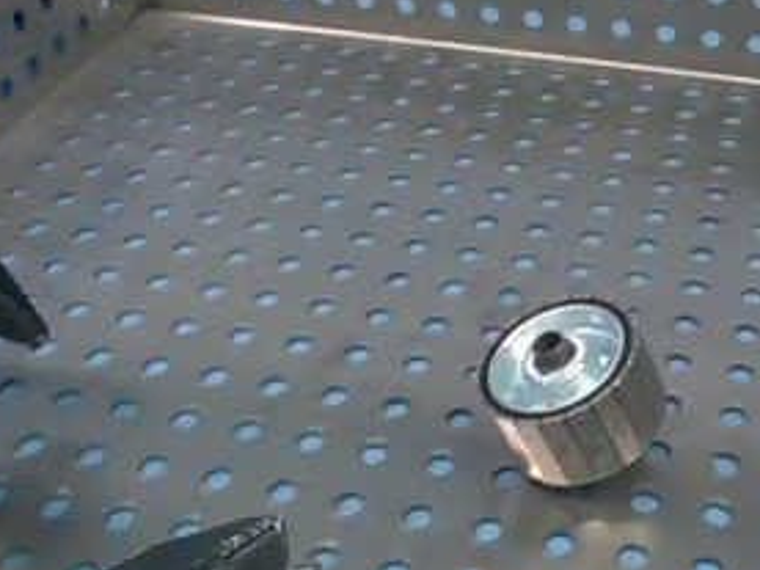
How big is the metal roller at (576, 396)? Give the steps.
Actual size: about 4.1 cm
Opposite edges: (534, 311), (614, 471)
Size in pixels = sqrt((614 - 534)^2 + (471 - 311)^2) = 179 px
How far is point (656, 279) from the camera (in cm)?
29.1
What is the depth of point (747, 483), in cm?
24.1
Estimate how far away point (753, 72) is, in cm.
36.7
